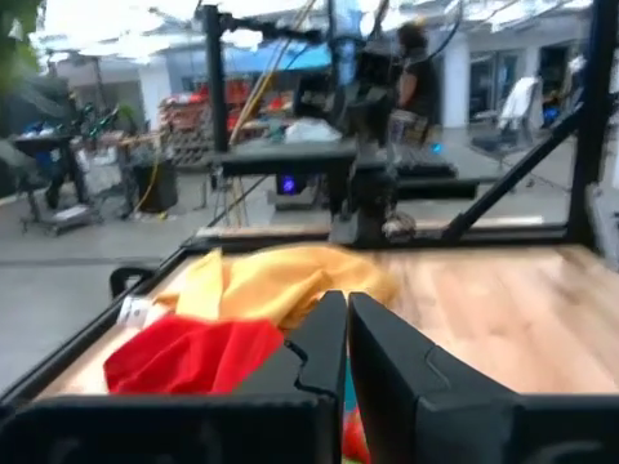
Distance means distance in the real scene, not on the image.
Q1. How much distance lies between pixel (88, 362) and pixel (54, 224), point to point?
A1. The distance is about 191.2 inches.

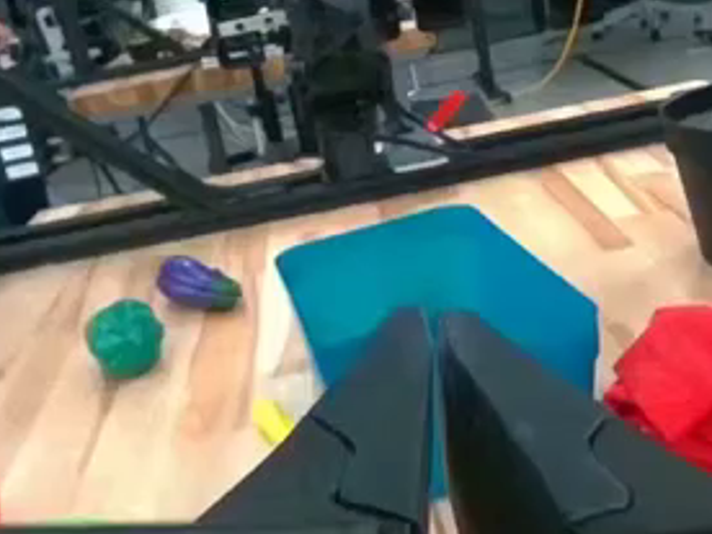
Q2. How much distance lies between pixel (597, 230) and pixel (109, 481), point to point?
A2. The distance is about 14.7 inches.

